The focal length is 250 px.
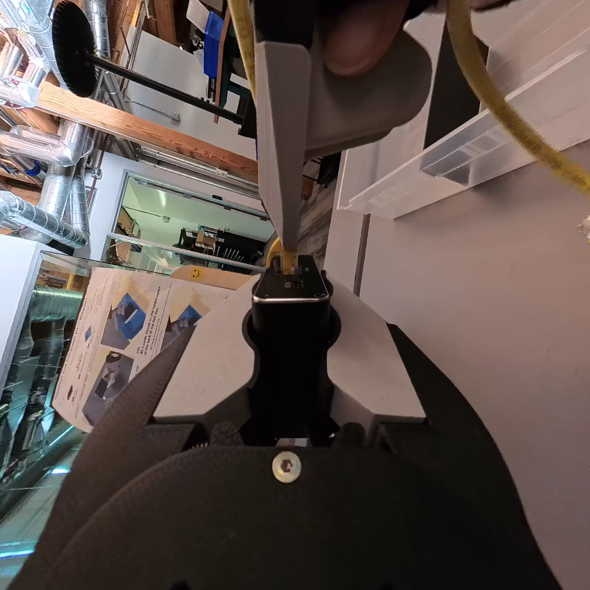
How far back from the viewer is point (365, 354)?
0.264 ft

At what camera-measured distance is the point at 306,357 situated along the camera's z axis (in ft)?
0.303

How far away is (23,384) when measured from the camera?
2.766m

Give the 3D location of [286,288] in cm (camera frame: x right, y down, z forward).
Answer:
(-0.3, -0.3, 9.1)

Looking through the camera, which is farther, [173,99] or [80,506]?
[173,99]

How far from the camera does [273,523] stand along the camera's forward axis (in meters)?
0.043

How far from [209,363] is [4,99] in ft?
10.938

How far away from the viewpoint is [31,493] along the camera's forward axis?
138.17 inches

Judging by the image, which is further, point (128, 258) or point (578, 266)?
point (128, 258)

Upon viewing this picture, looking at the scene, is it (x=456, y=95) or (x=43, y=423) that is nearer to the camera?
(x=456, y=95)

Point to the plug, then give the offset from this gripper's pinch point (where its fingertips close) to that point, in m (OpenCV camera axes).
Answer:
[289,260], offset (-0.002, -0.001, -0.043)

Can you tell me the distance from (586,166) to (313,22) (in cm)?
27.9

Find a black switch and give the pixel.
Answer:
[290, 319]

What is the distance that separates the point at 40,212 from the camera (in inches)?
89.35

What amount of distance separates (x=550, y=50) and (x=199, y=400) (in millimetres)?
434

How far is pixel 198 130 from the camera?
4520 millimetres

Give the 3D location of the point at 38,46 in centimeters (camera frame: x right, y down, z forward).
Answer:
(-201.2, -195.2, 194.2)

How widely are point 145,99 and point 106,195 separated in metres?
2.163

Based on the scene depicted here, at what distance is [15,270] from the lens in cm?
205.5

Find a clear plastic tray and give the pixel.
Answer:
[478,159]
